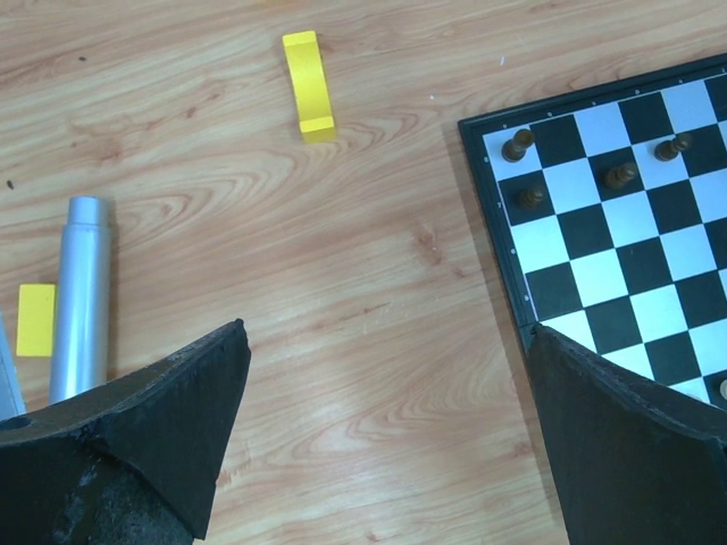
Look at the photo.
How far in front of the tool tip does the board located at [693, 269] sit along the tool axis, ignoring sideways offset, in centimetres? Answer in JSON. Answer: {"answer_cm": 15.3}
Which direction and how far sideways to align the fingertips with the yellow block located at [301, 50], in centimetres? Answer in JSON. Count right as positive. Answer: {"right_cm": -6.7}
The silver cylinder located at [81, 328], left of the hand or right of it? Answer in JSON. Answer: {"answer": "left"}
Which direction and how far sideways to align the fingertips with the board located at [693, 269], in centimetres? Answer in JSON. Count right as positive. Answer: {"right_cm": 22.4}
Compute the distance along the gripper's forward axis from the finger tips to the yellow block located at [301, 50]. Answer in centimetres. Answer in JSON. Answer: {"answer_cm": 27.9}
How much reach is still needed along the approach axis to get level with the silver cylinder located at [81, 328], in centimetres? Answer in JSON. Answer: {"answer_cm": 10.1}
